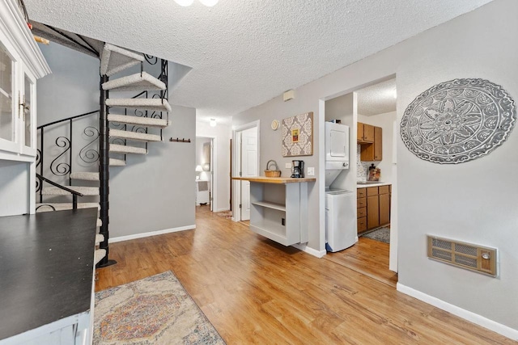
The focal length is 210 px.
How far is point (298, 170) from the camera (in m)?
3.012
